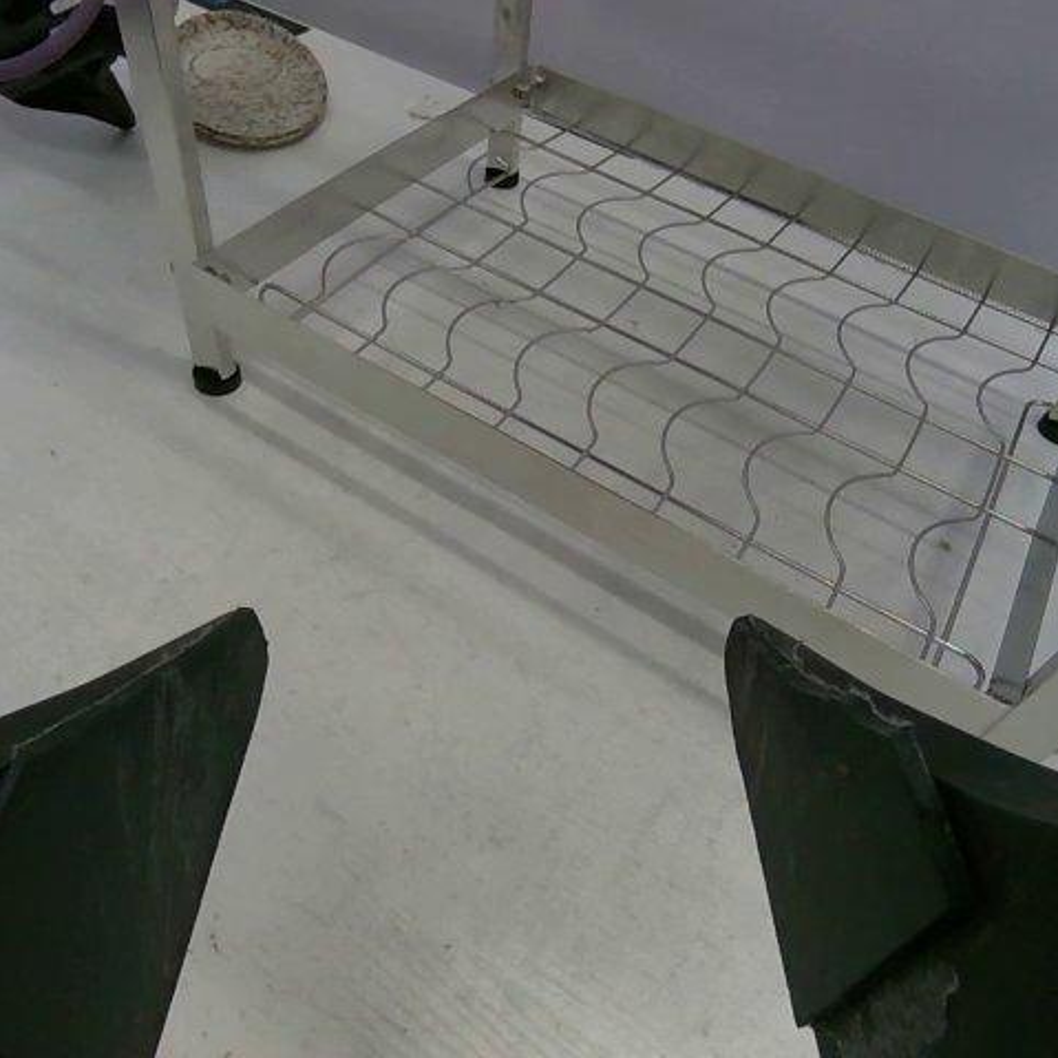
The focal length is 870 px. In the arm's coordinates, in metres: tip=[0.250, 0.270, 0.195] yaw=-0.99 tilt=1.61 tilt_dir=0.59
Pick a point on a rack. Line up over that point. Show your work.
Rack: pixel (771, 383)
Spot straight below the gripper: (460, 947)
Error right in the picture ~ 0.153 m
Error up in the picture ~ 0.297 m
Picture right, in the arm's axes = (cos(yaw), sin(yaw)) = (cos(-0.99), sin(-0.99)) = (0.549, -0.836)
Picture up, in the arm's axes = (-sin(yaw), cos(yaw)) = (0.836, 0.549)
Move = error right * picture right + error up * picture up = 0.153 * (0.549, -0.836) + 0.297 * (0.836, 0.549) = (0.332, 0.035) m
Goal = tip + move = (0.250, 0.270) + (0.332, 0.035) = (0.582, 0.305) m
Distance to move = sqrt(0.332**2 + 0.035**2) = 0.334 m
Lined up already (within 0.02 m)? 0.334 >= 0.02, so no
